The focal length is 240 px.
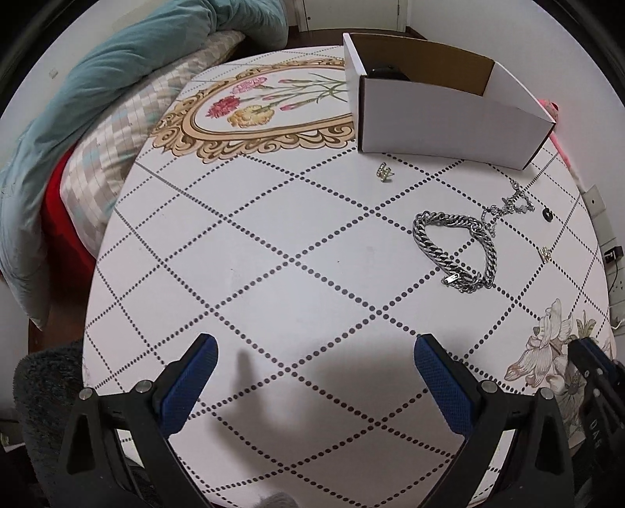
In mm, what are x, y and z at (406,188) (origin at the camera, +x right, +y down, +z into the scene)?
(67, -56, 160)

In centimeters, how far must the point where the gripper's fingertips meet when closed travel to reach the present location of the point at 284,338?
2.0

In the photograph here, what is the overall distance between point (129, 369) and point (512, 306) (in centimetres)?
28.8

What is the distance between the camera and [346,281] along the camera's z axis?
0.143 metres

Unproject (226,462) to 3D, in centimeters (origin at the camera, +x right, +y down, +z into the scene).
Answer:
(-5.7, 12.8, 10.9)

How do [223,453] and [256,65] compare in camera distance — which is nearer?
[223,453]

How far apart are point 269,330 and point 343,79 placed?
27.9 cm

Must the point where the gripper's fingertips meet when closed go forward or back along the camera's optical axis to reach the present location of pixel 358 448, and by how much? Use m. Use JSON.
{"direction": "back", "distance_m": 0.022}

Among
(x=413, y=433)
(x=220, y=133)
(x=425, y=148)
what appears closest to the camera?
(x=413, y=433)

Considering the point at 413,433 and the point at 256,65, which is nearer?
the point at 413,433

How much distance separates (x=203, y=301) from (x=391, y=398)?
5.22 inches

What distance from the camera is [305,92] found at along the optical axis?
21.4 cm

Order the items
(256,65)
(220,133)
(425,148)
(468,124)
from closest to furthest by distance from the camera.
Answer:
1. (468,124)
2. (425,148)
3. (220,133)
4. (256,65)

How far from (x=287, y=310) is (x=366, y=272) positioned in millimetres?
53

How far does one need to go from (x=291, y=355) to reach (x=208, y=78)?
1.340 ft

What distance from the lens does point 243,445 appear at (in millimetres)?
114

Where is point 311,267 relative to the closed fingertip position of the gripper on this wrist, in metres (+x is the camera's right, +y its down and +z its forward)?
(-0.002, -0.034, 0.017)

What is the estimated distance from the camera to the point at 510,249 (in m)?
0.136

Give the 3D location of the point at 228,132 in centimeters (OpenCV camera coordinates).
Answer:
(-8.6, -13.3, 20.3)

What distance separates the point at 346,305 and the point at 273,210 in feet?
0.270

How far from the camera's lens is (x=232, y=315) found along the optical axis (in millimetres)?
143

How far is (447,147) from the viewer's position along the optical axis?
156mm

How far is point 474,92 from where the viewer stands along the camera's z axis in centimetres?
18.0

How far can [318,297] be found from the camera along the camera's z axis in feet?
0.463

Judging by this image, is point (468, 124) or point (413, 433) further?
point (468, 124)

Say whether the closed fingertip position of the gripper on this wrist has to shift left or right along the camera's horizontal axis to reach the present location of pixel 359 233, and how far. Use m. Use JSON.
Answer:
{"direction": "right", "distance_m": 0.029}

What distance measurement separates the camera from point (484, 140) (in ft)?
0.454
